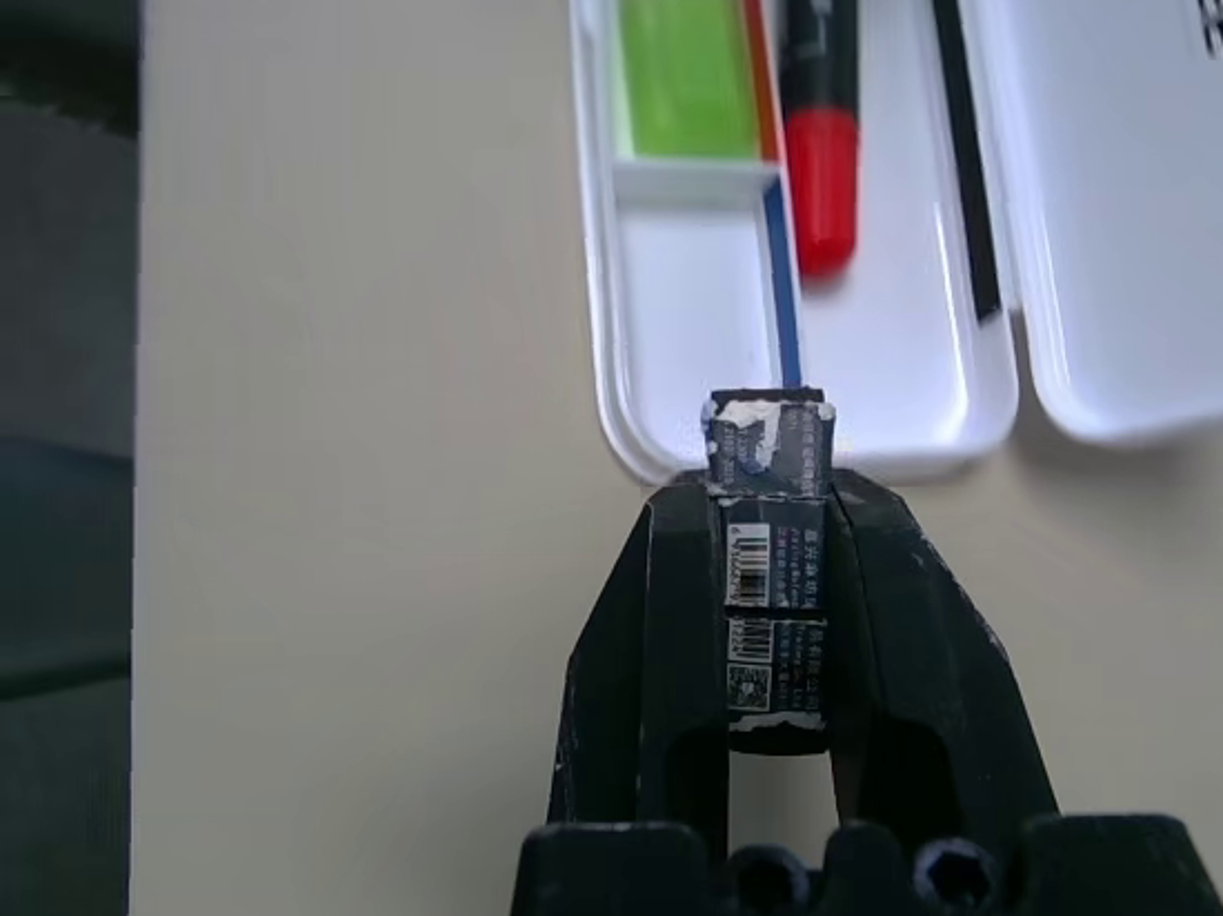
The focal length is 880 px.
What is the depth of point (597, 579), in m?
0.172
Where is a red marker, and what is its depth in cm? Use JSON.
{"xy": [817, 56], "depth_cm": 18.8}
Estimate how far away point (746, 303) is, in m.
0.186
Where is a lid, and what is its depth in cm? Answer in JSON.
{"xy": [1197, 85], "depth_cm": 16.6}
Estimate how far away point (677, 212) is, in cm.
18.5
